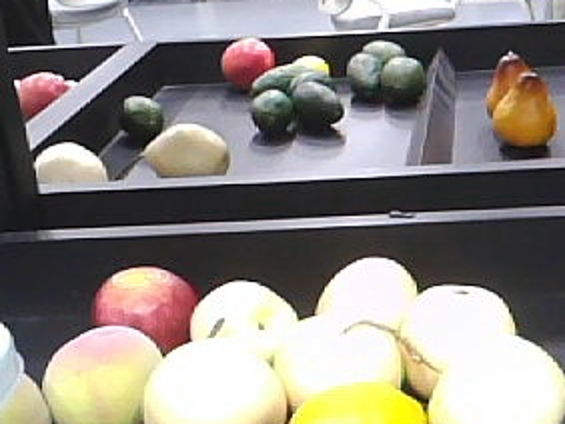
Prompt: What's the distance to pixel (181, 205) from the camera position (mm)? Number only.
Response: 929

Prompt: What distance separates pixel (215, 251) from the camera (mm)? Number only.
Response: 825

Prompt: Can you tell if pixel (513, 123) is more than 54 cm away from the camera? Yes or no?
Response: yes

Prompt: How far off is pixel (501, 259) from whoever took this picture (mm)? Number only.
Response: 798

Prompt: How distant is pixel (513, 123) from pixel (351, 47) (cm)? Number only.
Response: 48.0

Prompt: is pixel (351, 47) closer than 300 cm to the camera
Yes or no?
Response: yes

